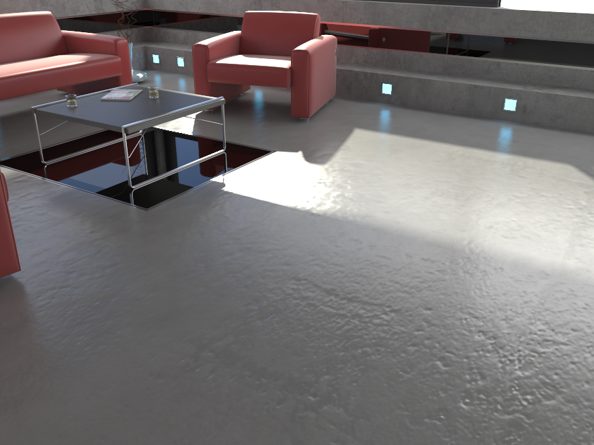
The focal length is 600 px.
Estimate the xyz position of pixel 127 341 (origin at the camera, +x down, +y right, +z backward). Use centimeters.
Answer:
(49, -70, -246)

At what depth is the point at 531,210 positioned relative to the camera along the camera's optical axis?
371 cm

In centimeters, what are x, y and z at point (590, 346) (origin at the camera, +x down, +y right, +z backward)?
(51, 120, -244)

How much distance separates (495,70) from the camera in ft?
19.5

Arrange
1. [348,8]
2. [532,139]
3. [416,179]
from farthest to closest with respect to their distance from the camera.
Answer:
[348,8] → [532,139] → [416,179]

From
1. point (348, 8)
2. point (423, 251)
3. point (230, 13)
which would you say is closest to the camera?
point (423, 251)

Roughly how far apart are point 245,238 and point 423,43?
385 centimetres

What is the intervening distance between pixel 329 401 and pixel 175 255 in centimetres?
134

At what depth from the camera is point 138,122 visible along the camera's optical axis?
3.91m

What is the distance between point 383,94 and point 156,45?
3.34 m

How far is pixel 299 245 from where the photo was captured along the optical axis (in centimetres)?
325

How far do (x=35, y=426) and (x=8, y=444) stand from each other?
0.10 meters

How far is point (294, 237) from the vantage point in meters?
3.34

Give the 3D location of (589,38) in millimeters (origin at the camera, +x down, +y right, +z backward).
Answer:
(-1670, 2655, -5387)

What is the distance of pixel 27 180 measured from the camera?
13.6 ft

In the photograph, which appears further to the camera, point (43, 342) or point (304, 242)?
point (304, 242)

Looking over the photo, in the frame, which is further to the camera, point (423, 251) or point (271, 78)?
point (271, 78)

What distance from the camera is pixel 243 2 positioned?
23.7 feet

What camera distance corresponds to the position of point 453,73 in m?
6.16

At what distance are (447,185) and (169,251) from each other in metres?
1.98

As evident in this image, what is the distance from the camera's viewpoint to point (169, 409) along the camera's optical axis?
210 cm

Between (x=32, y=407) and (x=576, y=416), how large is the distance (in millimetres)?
1904

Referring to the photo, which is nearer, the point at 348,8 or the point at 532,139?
the point at 532,139
